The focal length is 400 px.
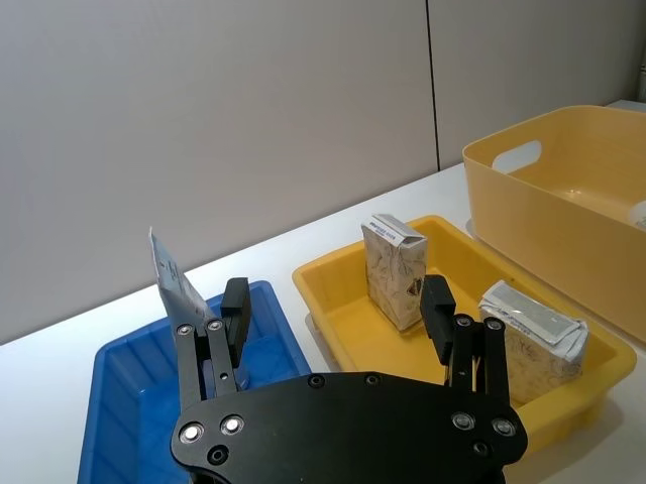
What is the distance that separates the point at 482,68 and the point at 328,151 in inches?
12.61

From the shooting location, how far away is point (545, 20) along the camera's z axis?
2.278ft

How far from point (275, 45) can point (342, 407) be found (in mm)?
499

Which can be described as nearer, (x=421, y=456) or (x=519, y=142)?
(x=421, y=456)

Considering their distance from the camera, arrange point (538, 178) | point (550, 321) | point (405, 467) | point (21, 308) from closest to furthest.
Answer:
point (405, 467) < point (550, 321) < point (21, 308) < point (538, 178)

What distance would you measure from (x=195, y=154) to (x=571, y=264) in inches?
17.81

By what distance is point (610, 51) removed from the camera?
812mm

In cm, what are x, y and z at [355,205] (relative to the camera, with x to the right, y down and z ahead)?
(5.9, -6.6, 69.0)

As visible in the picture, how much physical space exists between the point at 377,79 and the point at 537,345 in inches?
18.78

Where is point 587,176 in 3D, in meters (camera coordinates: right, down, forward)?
(0.353, -0.088, 0.522)

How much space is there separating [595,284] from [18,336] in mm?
674

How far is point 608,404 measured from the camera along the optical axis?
322mm

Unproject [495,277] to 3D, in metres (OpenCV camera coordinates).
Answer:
(0.168, 0.034, 0.384)

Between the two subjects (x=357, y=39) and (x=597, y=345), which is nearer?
(x=597, y=345)

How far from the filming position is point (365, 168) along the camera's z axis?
0.667 metres

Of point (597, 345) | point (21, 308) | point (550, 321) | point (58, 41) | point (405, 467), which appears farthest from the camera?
point (21, 308)

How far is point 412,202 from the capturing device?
66.2cm

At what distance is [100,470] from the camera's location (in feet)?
0.974

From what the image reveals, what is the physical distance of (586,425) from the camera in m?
0.311

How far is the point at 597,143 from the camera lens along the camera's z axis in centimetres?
49.7

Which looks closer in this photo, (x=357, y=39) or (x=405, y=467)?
(x=405, y=467)

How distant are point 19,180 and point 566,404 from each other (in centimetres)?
55.5

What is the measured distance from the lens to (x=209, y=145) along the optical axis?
1.727ft
